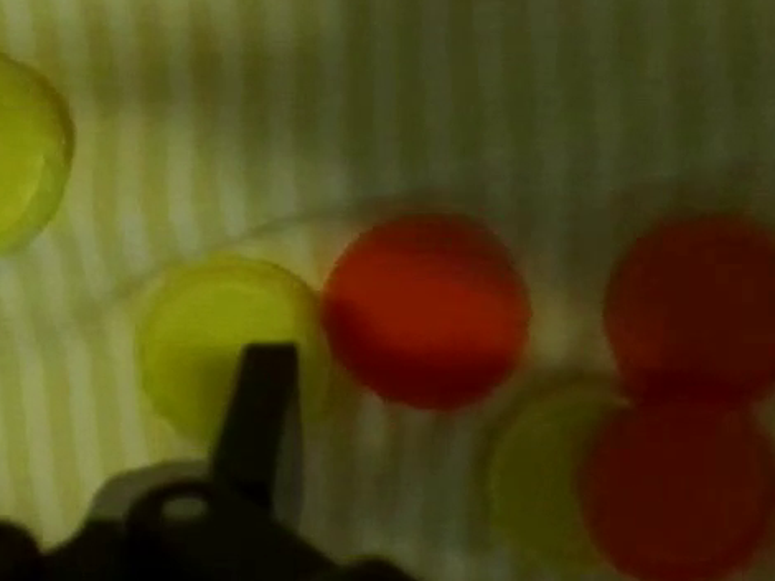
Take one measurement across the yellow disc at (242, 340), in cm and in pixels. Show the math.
True size ≈ 3.1 cm
Edge pixels: (137, 366), (318, 322)
Size in the image = √((318 - 137)² + (366 - 322)²) = 186 px
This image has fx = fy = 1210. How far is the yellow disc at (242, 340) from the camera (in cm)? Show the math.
Depth = focal length · true size / size in the image = 1210 · 3.1 / 186 = 20.2 cm
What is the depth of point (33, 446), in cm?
20.3
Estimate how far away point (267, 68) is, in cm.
18.5
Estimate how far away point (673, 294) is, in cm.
18.8
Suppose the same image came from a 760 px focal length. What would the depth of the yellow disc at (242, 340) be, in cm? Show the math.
Depth = focal length · true size / size in the image = 760 · 3.1 / 186 = 12.7 cm
